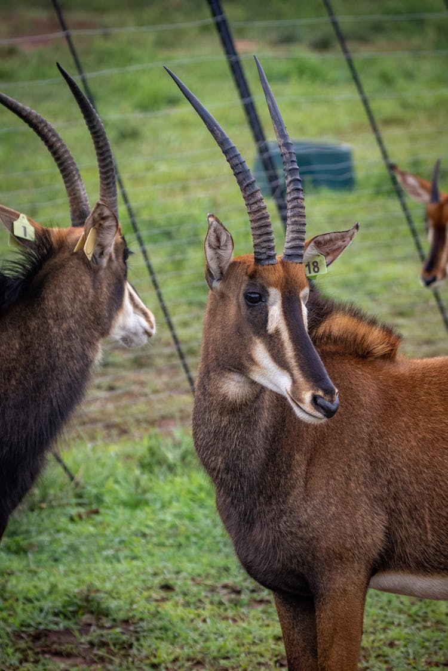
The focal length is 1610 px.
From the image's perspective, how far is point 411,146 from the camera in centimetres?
2311

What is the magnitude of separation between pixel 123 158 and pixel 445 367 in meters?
16.9

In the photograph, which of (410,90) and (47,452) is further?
(410,90)

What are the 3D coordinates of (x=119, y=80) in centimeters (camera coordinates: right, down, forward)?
(-184, -449, 2823)

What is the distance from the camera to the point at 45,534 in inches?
425

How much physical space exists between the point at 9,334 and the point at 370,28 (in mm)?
29648

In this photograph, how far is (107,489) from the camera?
461 inches

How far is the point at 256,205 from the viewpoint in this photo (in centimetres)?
666

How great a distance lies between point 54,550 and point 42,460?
7.71ft

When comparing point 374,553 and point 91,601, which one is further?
point 91,601

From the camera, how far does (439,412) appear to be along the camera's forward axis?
6.86 meters

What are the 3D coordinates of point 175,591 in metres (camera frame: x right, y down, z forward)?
(-0.28, 1.51, 9.48)

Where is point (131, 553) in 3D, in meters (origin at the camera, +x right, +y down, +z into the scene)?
(-0.59, 1.40, 10.27)

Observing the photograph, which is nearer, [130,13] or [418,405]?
[418,405]

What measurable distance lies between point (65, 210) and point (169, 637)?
490 inches

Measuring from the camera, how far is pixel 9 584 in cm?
944

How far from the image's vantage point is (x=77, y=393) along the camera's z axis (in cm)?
824

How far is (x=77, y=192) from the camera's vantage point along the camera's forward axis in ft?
29.8

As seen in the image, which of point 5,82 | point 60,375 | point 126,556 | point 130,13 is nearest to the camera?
point 60,375

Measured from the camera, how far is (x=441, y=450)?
6711 millimetres

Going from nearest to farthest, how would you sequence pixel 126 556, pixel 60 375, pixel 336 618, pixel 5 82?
pixel 336 618, pixel 60 375, pixel 126 556, pixel 5 82

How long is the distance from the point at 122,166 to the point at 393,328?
15.8 meters

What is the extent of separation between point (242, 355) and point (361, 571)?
1.01m
